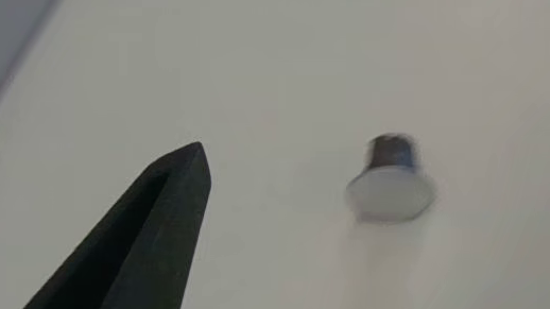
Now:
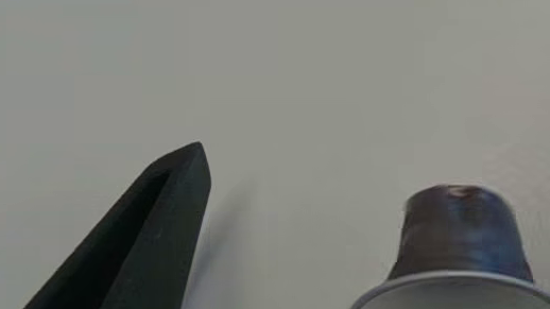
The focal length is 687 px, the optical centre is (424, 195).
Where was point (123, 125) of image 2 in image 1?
[220, 109]
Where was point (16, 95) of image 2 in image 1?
[160, 94]
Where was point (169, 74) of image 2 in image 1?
[239, 81]
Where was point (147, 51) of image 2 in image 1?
[225, 67]
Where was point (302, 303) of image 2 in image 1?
[318, 192]
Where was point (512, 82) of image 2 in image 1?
[415, 80]
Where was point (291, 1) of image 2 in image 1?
[299, 36]
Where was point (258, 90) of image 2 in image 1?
[287, 88]
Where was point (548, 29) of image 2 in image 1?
[434, 49]
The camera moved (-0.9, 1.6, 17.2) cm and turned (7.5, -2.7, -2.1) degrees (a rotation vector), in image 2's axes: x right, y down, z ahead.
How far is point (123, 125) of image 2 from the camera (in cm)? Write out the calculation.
Same point in image 1: (220, 109)
Lens distortion: small
Corrected for the turn = (220, 109) rotated by (-7.5, 2.7, 2.1) degrees = (258, 193)
Disparity in x = 258 - 123 = 135 px
Pixels from centre = 258 - 424 = -166 px
Depth = (focal length * move right - pixels from centre * move ahead) / disparity = (687 * (-0.9) - (-166) * 17.2) / 135 = (-618.3 - (-2855.2)) / 135 = 2236.9 / 135 = 16.6 cm
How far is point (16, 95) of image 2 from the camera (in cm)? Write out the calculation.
Same point in image 1: (160, 94)
Lens distortion: small
Corrected for the turn = (160, 94) rotated by (-7.5, 2.7, 2.1) degrees = (201, 177)
Disparity in x = 201 - 16 = 185 px
Pixels from centre = 201 - 424 = -223 px
Depth = (focal length * move right - pixels from centre * move ahead) / disparity = (687 * (-0.9) - (-223) * 17.2) / 185 = (-618.3 - (-3835.6)) / 185 = 3217.3 / 185 = 17.4 cm
